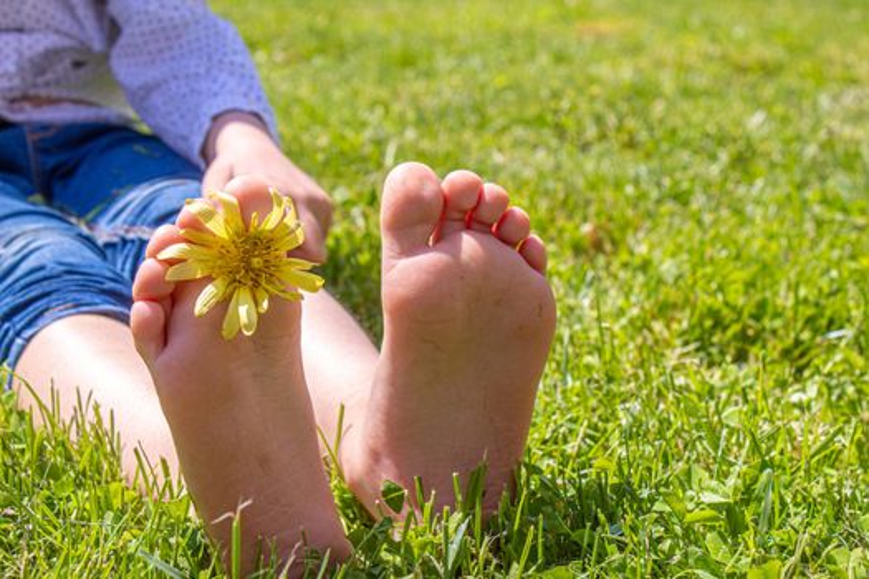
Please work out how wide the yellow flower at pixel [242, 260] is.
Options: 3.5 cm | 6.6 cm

6.6 cm

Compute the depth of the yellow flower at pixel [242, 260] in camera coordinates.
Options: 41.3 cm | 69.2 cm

69.2 cm

